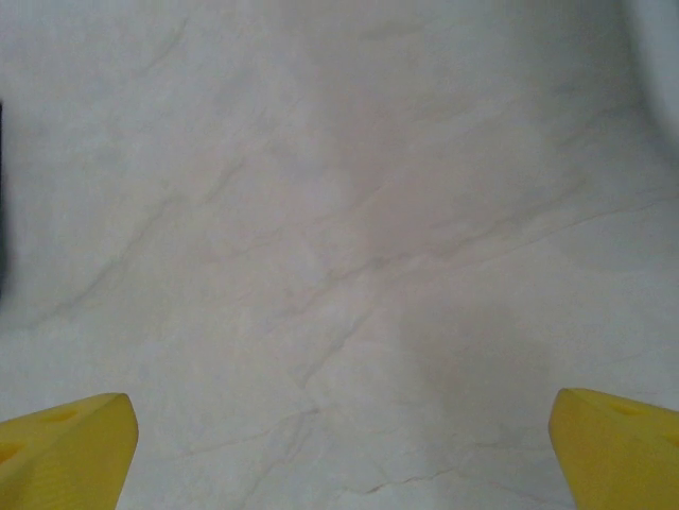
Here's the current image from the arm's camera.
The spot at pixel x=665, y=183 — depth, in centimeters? 21.1
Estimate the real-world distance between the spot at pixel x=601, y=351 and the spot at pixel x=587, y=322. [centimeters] 1.5
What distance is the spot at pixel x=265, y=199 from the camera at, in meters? 0.287
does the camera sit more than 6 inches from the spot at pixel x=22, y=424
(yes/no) No.
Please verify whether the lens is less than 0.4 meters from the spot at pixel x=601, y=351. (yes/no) Yes.
